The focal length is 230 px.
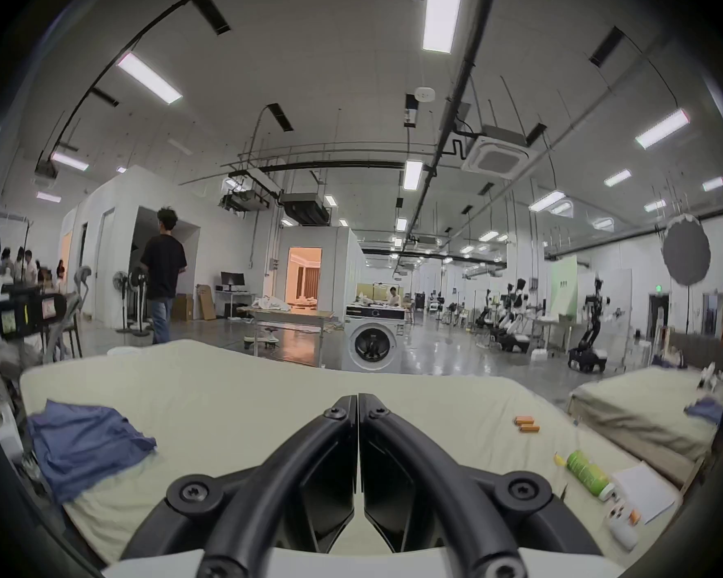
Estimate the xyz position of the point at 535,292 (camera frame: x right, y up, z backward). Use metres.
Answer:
(5.347, -0.059, -5.884)

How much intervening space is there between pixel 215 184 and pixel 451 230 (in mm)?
9409

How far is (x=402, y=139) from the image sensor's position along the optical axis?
5562mm

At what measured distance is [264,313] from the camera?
226.0 cm

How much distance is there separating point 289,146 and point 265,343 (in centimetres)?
582.8

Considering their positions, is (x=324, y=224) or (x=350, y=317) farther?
(x=324, y=224)

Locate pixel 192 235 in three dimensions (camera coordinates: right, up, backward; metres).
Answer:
(-4.321, 1.414, -4.845)

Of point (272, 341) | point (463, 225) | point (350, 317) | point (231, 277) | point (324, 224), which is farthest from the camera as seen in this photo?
point (463, 225)

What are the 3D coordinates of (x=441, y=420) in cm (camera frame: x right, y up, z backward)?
(26.2, -42.9, -65.4)

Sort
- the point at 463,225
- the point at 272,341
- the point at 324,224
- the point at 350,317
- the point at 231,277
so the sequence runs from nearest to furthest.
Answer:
the point at 350,317
the point at 272,341
the point at 231,277
the point at 324,224
the point at 463,225

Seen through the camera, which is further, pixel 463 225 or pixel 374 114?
pixel 463 225

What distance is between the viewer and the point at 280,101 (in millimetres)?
4162

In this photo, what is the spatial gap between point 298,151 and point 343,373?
7.22m

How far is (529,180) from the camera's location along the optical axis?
6.10 metres

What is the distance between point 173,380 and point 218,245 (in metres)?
6.10

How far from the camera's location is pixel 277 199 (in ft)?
20.61

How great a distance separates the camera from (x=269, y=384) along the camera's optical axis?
33.13 inches

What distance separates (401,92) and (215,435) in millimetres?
5906

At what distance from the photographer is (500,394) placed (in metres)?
0.84

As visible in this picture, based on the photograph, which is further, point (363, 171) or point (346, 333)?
point (363, 171)

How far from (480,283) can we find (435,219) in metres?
3.20

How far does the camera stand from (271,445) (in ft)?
1.53

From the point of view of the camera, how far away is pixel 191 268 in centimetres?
480.5
